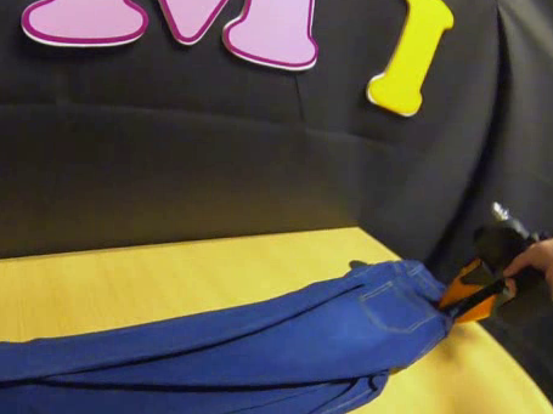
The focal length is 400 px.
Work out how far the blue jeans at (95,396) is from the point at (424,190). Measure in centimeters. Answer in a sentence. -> The blue jeans at (95,396) and the point at (424,190) are 86.7 cm apart.
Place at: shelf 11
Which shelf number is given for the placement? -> The shelf number given is 11.
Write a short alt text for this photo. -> Blue trousers laid across a table beneath colourful cut-out letters on a black backdrop.
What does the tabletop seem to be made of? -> It seems to be made of light-coloured wood.
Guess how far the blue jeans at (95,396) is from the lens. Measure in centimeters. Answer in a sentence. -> The distance between the lens and the blue jeans at (95,396) is 28.9 cm.
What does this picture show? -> A pair of blue jeans lies stretched out on a light wooden table in front of a dark cloth backdrop with pink and yellow letters, while a hand holds a black and orange device at the right.
